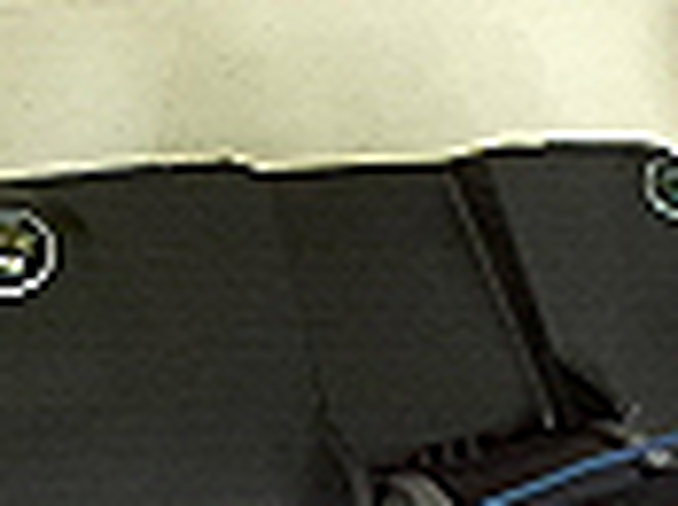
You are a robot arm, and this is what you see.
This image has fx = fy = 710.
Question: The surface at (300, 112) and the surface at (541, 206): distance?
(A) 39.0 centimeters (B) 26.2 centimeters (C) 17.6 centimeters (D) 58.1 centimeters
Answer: (A)

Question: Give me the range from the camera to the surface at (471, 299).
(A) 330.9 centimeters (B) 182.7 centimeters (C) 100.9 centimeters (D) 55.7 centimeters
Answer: (D)

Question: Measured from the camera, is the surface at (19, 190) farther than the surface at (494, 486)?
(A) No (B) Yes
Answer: (B)

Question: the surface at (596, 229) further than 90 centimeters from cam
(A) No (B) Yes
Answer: (A)

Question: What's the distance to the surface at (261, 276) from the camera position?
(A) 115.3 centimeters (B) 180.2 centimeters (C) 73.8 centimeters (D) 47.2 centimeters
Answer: (D)

